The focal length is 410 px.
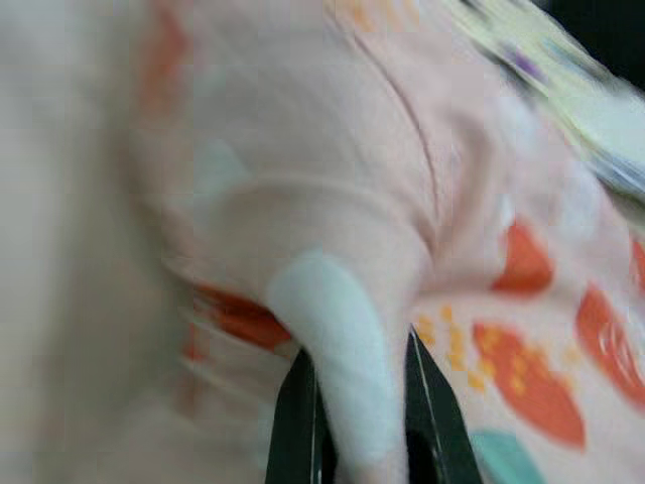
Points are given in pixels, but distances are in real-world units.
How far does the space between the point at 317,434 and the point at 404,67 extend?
0.10 meters

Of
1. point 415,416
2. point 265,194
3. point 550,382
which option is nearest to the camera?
point 415,416

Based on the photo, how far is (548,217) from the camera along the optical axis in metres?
0.14

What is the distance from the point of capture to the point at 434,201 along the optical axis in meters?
0.10

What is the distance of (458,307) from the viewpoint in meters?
0.11

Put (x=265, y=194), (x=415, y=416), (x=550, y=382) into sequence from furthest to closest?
(x=550, y=382) > (x=265, y=194) > (x=415, y=416)

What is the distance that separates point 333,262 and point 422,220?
3.6 cm

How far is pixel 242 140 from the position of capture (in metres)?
0.10

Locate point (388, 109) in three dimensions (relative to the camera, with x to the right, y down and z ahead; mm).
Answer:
(15, -32, 99)

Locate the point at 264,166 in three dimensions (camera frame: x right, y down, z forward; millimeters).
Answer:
(-13, -17, 93)

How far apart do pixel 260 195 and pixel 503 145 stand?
8.4 cm

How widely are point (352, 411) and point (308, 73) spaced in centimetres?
7.7

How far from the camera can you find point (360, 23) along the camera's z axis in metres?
0.12

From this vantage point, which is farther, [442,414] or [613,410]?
[613,410]

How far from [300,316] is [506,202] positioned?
0.297 feet

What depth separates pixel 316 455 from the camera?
2.40 inches

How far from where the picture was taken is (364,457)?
62 millimetres

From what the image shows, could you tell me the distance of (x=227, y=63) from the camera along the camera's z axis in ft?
0.36

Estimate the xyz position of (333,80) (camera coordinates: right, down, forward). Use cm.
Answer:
(0.2, -3.9, 9.9)

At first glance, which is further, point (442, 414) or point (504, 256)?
point (504, 256)

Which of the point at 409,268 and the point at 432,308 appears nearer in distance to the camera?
the point at 409,268

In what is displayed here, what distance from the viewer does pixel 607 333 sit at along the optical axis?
134mm

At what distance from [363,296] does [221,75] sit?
80mm
